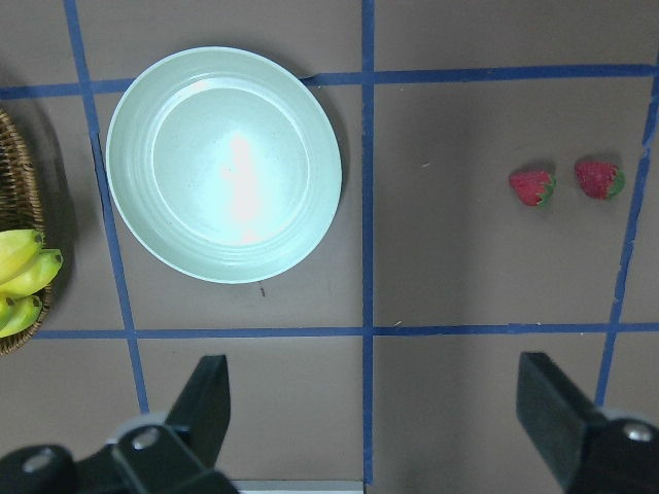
the depth at the point at (111, 143) (meters)?
The camera is 0.396 metres from the point at (111, 143).

Give me the depth of the point at (37, 18). [meters]
0.387 metres, roughly.

depth from camera for the point at (431, 40)
[meters]
Looks like 0.386 metres.

The point at (82, 450) and the point at (350, 62): which is further from the camera?
The point at (82, 450) is deeper.

Where along the depth axis is the point at (431, 274), counting from the camera (meters)?
Maybe 0.455 metres.

How far away from the viewer does the point at (1, 367) sit (meters)?
About 0.502 metres.

Roughly how far is the point at (431, 40) from the point at (350, 62) in the actual scene (meters)?
They're about 0.067 metres apart.

